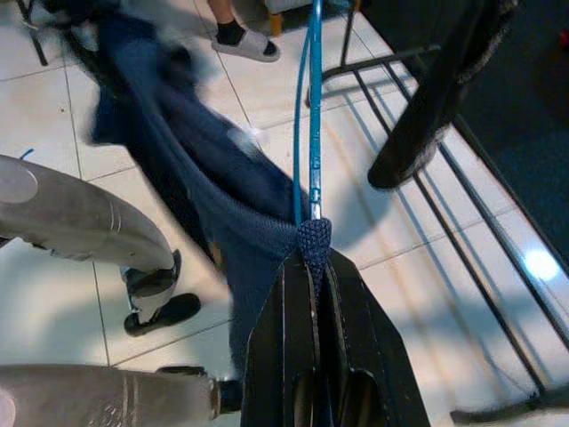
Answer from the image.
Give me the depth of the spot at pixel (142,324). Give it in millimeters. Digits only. 771
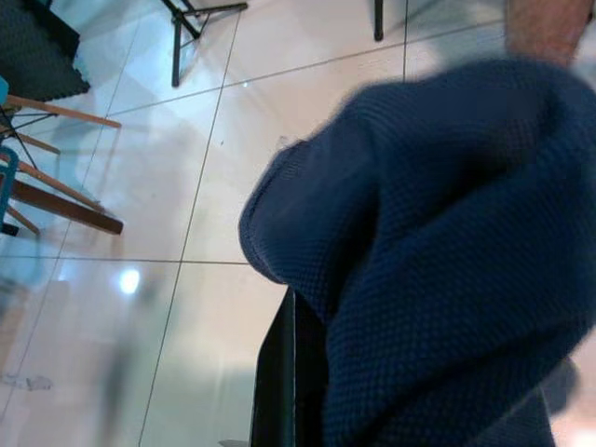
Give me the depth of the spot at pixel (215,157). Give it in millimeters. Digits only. 1093
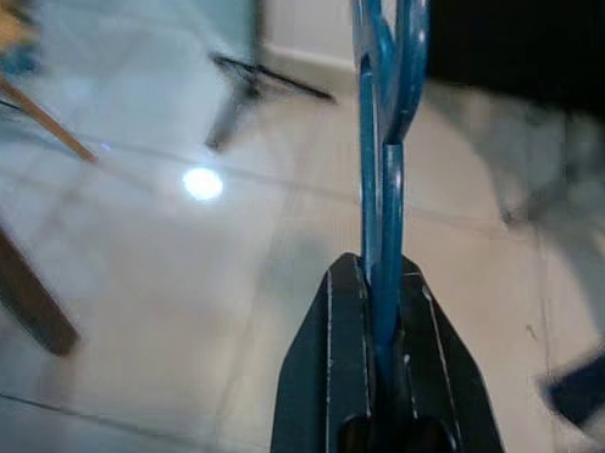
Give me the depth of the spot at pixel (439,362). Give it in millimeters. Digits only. 71
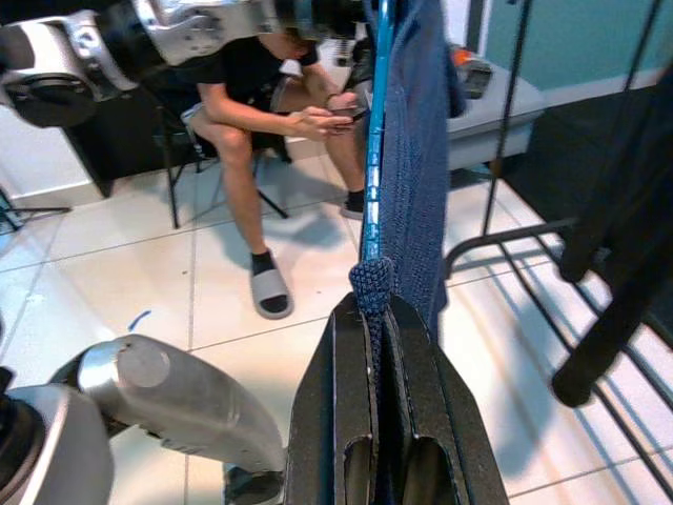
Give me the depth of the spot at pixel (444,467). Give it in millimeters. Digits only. 63
